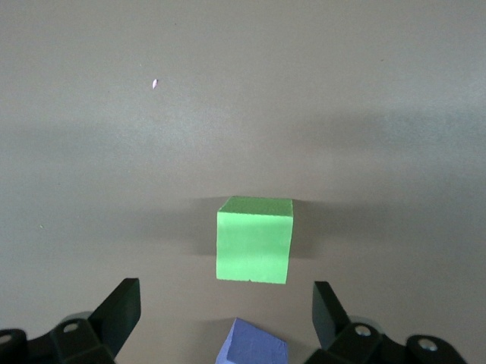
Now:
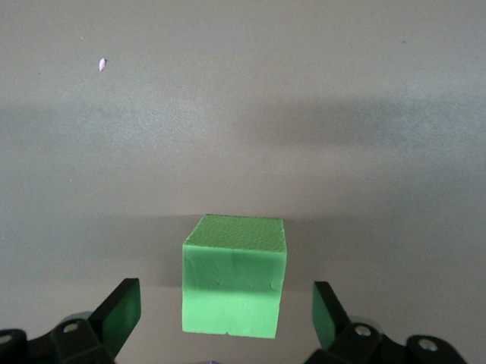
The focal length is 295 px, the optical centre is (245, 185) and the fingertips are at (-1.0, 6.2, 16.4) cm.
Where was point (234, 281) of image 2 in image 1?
[254, 239]
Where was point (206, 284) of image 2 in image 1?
[234, 242]
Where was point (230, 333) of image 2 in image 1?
[252, 280]
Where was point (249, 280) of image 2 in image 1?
[265, 238]
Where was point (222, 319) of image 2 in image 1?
[245, 269]
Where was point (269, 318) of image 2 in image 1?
[280, 268]
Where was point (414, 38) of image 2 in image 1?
[390, 56]
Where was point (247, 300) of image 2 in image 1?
[264, 254]
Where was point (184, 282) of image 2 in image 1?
[217, 240]
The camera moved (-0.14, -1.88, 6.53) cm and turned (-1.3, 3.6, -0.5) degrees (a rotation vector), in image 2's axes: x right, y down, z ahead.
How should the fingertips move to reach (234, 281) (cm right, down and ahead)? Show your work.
Same point in image 1: (254, 239)
Lens distortion: small
Corrected for the turn = (254, 239) rotated by (1.3, -3.6, 0.5) degrees = (235, 232)
Shift in y = 232 - 281 = -49 px
Pixels from centre = 232 - 185 = 47 px
Depth = (focal length * move down - pixels from centre * move ahead) / shift = (295 * (-1.88) - 47 * 6.53) / (-49) = (-554.6 - 306.91) / (-49) = -861.51 / (-49) = 17.6 cm
Right of the camera = (x - centre x) * depth / focal length = (234 - 245) * 17.6 / 295 = -0.7 cm
Down from the camera = (y - centre y) * depth / focal length = (281 - 185) * 17.6 / 295 = 5.7 cm
From the fingertips = (right, down, depth) - fingertips = (-0.7, 5.7, 17.6) - (-1.0, 6.2, 16.4) = (0.3, -0.5, 1.2) cm
Between the fingers? maybe
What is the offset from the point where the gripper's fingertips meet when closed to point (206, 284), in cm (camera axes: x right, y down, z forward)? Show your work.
Same point in image 1: (234, 242)
Lens distortion: small
Corrected for the turn = (234, 242) rotated by (1.3, -3.6, 0.5) degrees = (215, 235)
Shift in y = 235 - 284 = -49 px
Pixels from centre = 235 - 185 = 50 px
Depth = (focal length * move down - pixels from centre * move ahead) / shift = (295 * (-1.88) - 50 * 6.53) / (-49) = (-554.6 - 326.5) / (-49) = -881.1 / (-49) = 18.0 cm
Right of the camera = (x - centre x) * depth / focal length = (206 - 245) * 18.0 / 295 = -2.4 cm
Down from the camera = (y - centre y) * depth / focal length = (284 - 185) * 18.0 / 295 = 6.0 cm
From the fingertips = (right, down, depth) - fingertips = (-2.4, 6.0, 18.0) - (-1.0, 6.2, 16.4) = (-1.4, -0.2, 1.6) cm
Between the fingers? no
